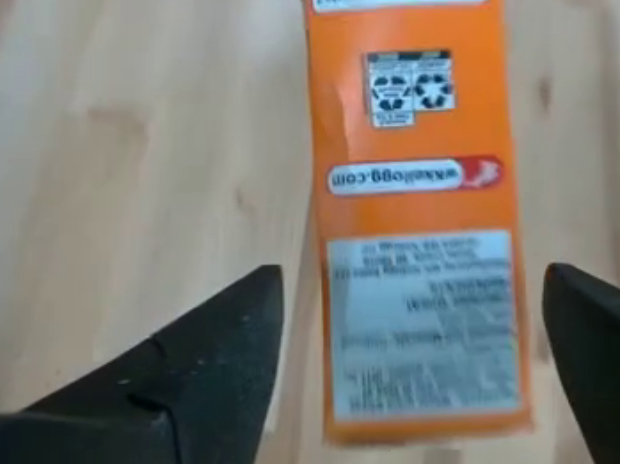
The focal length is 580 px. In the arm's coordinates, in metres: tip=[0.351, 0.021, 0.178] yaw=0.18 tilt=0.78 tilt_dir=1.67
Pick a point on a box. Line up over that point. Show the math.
Box: at (413, 148)
Going straight down, the gripper lands at: (423, 301)
Offset right in the image ≈ -0.002 m
Offset up in the image ≈ 0.029 m
Image right, in the arm's axes = (cos(yaw), sin(yaw)) = (cos(0.18), sin(0.18)) = (0.984, 0.179)
Image up, in the arm's axes = (-sin(yaw), cos(yaw)) = (-0.179, 0.984)
Move = offset right * image right + offset up * image up = -0.002 * (0.984, 0.179) + 0.029 * (-0.179, 0.984) = (-0.007, 0.028) m
New position = tip + move = (0.351, 0.021) + (-0.007, 0.028) = (0.344, 0.049) m
Length of the move = sqrt((-0.007)^2 + 0.028^2) = 0.029 m
Lined up already (within 0.02 m)? 0.029 >= 0.02, so no
